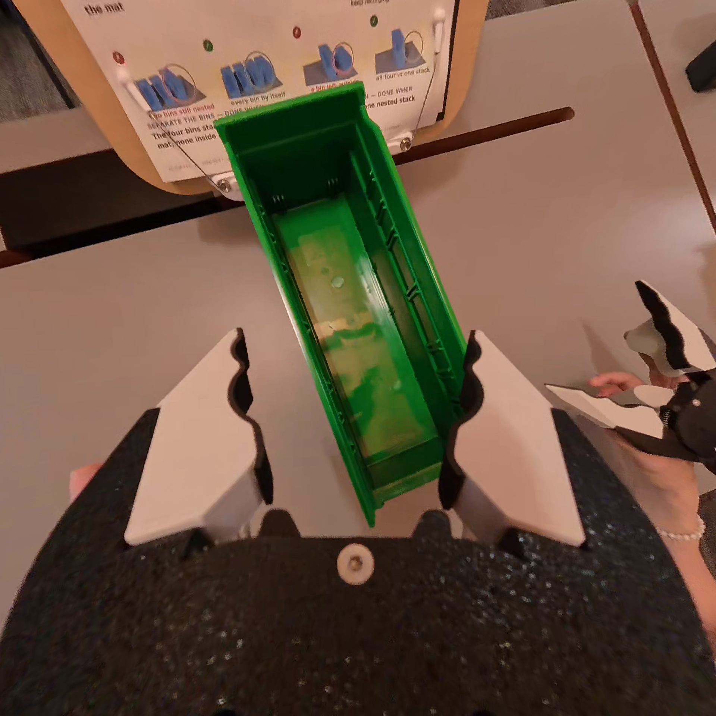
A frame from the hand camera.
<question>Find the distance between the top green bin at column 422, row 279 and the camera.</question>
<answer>about 22.0cm</answer>
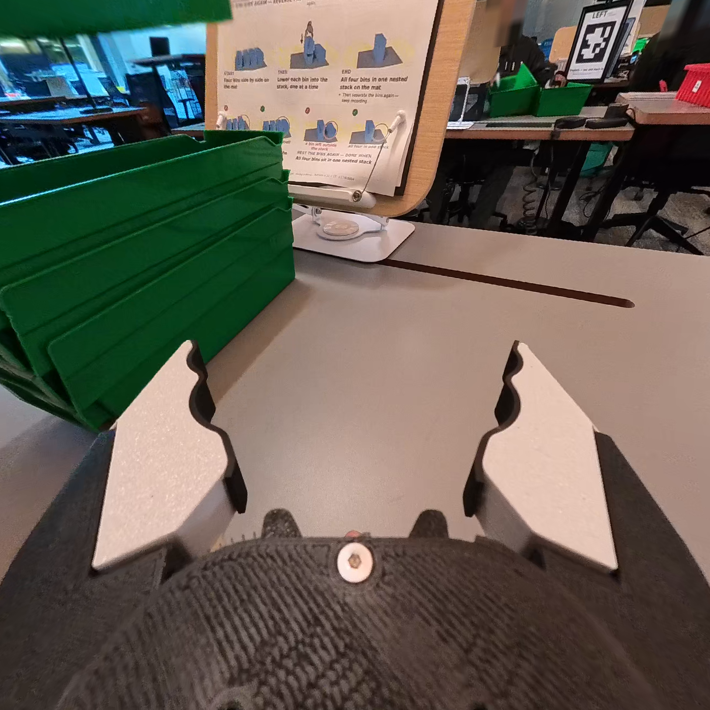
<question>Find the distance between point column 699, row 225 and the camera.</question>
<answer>about 208.9cm</answer>
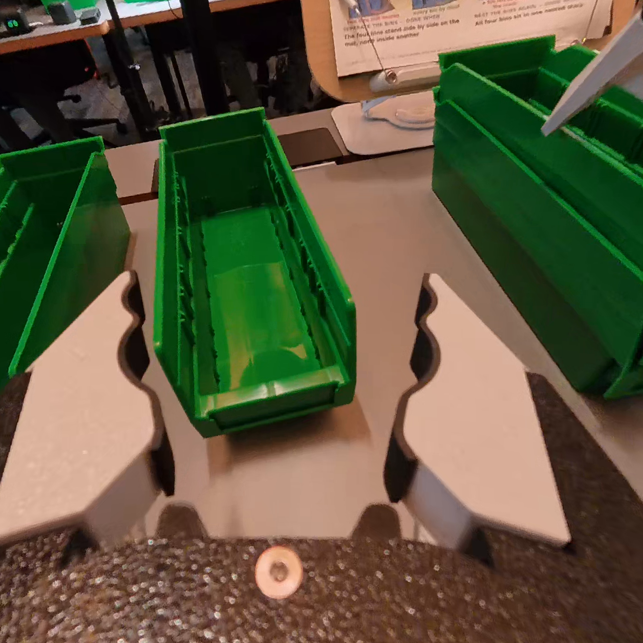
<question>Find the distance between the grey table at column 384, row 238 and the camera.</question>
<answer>about 39.1cm</answer>
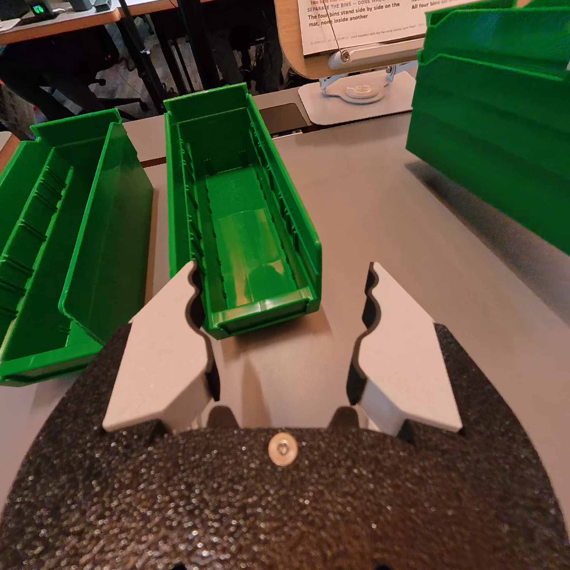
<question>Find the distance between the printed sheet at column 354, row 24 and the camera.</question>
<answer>about 30.0cm</answer>
